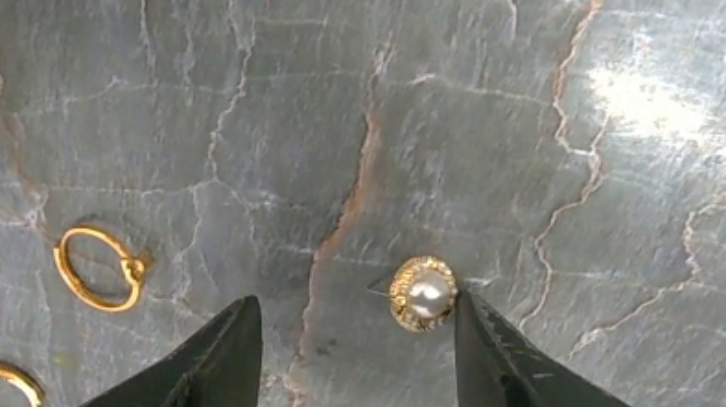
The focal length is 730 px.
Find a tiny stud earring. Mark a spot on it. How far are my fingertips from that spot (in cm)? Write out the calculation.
Where the fingertips would meet: pixel (357, 313), depth: about 14.9 cm
Tiny stud earring: pixel (424, 282), depth: about 14.9 cm
Ahead = object depth - fingertip depth = 14.9 - 14.9 = 0.0 cm
Right of the fingertips: about 1.4 cm
Down from the fingertips: about -0.6 cm
Total distance = sqrt(ahead^2 + right^2 + down^2) = sqrt(0.0^2 + 1.4^2 + (-0.6)^2) = 1.5 cm
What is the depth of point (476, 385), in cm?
12.0
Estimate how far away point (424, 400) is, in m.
0.165
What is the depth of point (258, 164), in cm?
14.2
